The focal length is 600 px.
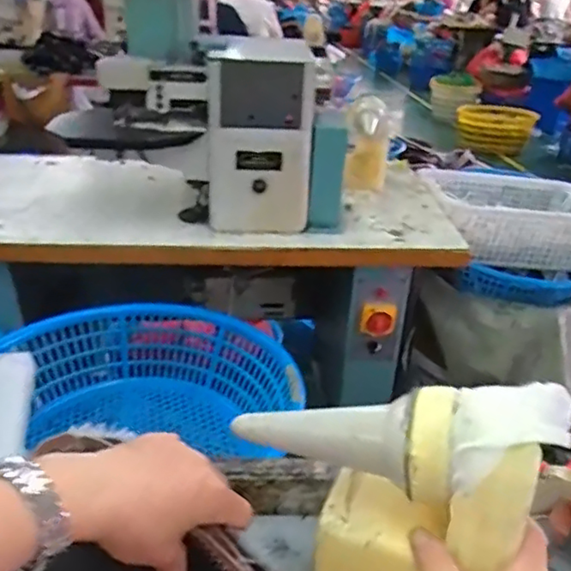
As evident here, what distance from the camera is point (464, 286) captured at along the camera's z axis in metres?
1.378

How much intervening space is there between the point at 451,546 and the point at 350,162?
1101mm

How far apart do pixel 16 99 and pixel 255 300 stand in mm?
1823

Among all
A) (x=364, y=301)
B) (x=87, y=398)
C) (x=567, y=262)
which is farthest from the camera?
(x=567, y=262)

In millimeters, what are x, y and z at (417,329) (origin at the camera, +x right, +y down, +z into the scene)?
(315, 105, 1416)

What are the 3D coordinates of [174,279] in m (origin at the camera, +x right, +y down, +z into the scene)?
(-0.266, -0.015, 1.426)

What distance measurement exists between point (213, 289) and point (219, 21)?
3.876 feet

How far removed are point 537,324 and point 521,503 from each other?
104.3 centimetres

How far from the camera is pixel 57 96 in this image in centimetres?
266.7

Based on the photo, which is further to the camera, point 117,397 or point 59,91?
point 59,91

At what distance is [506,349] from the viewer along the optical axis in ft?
4.325

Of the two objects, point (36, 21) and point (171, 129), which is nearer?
point (171, 129)

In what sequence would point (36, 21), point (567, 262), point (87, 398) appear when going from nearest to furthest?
point (87, 398), point (567, 262), point (36, 21)

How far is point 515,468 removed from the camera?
329 mm

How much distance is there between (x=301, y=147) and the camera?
1.106 metres

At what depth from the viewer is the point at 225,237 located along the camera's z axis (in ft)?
3.695

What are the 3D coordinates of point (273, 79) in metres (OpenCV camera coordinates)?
(-0.022, -0.357, 1.032)

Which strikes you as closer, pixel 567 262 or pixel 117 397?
pixel 117 397

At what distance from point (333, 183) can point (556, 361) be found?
609mm

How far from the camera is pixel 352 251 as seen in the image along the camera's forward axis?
116.9cm

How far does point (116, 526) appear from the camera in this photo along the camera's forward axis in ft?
1.003

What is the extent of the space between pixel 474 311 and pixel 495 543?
1.084 metres

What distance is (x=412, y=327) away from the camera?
1.419 metres
